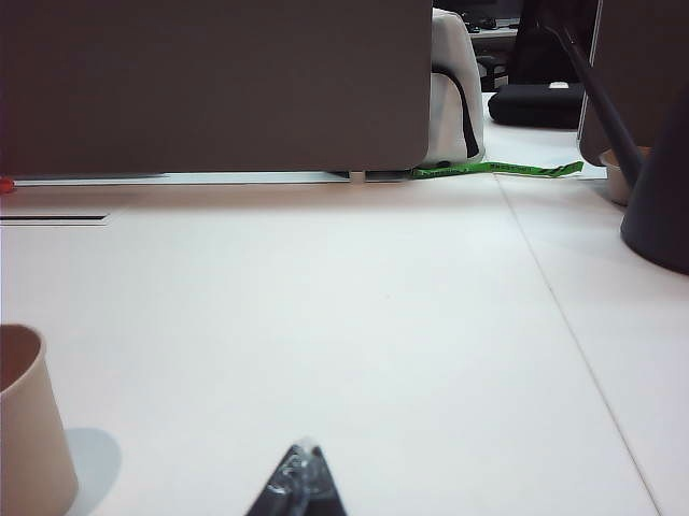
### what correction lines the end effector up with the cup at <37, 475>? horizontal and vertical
Left 15 centimetres / down 14 centimetres.

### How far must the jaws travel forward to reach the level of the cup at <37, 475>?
8 centimetres.

